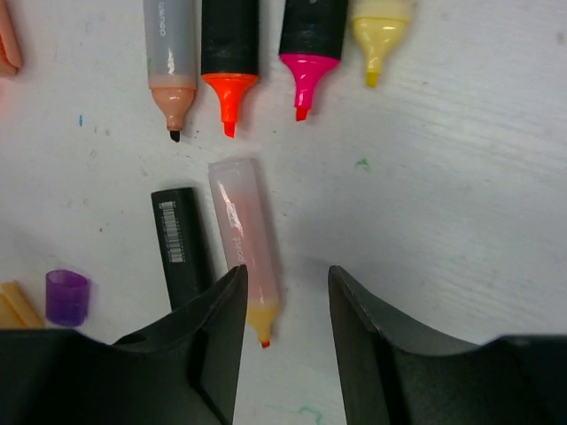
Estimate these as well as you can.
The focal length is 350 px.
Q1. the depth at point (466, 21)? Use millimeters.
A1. 140

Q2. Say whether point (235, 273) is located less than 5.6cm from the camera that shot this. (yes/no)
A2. No.

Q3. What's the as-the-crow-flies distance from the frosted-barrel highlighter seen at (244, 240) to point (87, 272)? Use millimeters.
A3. 119

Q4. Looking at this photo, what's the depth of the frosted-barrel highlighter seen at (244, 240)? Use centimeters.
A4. 17.2

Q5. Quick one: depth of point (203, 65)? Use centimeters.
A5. 15.6

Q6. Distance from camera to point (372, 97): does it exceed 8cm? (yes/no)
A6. Yes.

